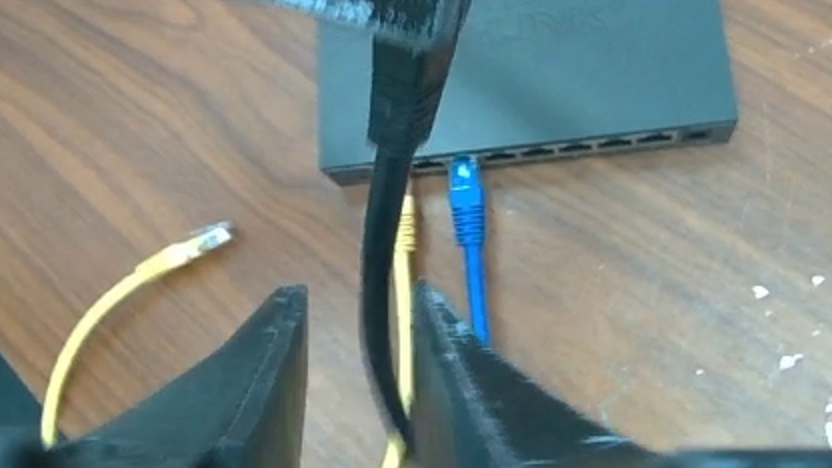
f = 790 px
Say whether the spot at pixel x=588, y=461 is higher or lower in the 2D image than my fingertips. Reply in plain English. The spot at pixel x=588, y=461 is lower in the 2D image.
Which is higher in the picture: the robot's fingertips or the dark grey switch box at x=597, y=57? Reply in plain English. In the picture, the dark grey switch box at x=597, y=57 appears higher than the robot's fingertips.
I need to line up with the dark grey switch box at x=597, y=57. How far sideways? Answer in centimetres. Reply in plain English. 9.0 cm right or so.
